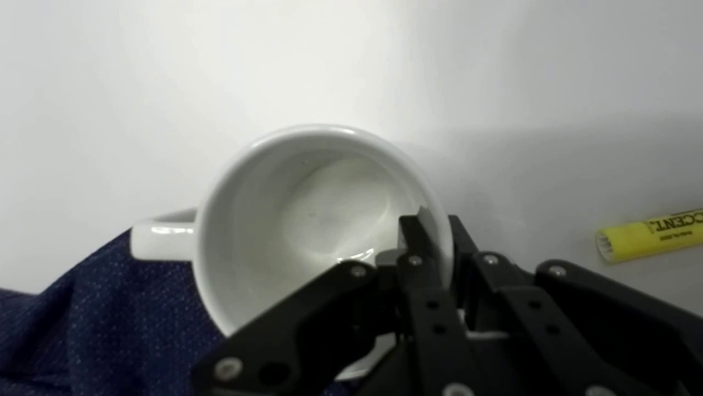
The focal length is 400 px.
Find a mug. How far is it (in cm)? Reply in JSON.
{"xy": [330, 204], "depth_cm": 21.8}
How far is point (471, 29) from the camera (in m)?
0.21
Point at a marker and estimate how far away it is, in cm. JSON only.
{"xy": [653, 235], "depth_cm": 20.8}
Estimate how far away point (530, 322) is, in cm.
9.1
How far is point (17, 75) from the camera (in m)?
0.23
